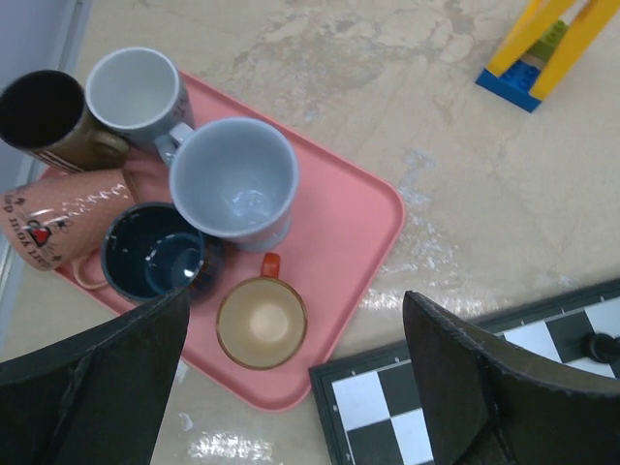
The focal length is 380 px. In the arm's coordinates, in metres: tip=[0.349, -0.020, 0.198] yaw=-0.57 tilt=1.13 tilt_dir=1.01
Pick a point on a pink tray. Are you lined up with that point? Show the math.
Pink tray: pixel (347, 213)
Where the gripper would land if lowered vertically: (305, 320)
Gap right in the picture ≈ 0.035 m
Gap up in the picture ≈ 0.097 m
Picture right, in the arm's axes = (cos(yaw), sin(yaw)) = (cos(-0.57), sin(-0.57)) = (0.842, -0.540)
Picture up, in the arm's axes = (-sin(yaw), cos(yaw)) = (0.540, 0.842)
Move = gap right × picture right + gap up × picture up = 0.035 × (0.842, -0.540) + 0.097 × (0.540, 0.842) = (0.082, 0.063) m
Goal = tip + move = (0.349, -0.020) + (0.082, 0.063) = (0.431, 0.043) m
Length of the move = √(0.082² + 0.063²) = 0.103 m
Lined up (within 0.02 m)? 0.103 ≥ 0.02, so no
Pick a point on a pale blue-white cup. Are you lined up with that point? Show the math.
Pale blue-white cup: pixel (235, 165)
Where the gripper would land if lowered vertically: (305, 320)
Gap right in the picture ≈ -0.055 m
Gap up in the picture ≈ 0.117 m
Picture right, in the arm's axes = (cos(yaw), sin(yaw)) = (cos(-0.57), sin(-0.57)) = (0.842, -0.540)
Picture up, in the arm's axes = (-sin(yaw), cos(yaw)) = (0.540, 0.842)
Move = gap right × picture right + gap up × picture up = -0.055 × (0.842, -0.540) + 0.117 × (0.540, 0.842) = (0.017, 0.128) m
Goal = tip + move = (0.349, -0.020) + (0.017, 0.128) = (0.366, 0.108) m
Length of the move = √(0.017² + 0.128²) = 0.129 m
Lined up (within 0.02 m)? 0.129 ≥ 0.02, so no
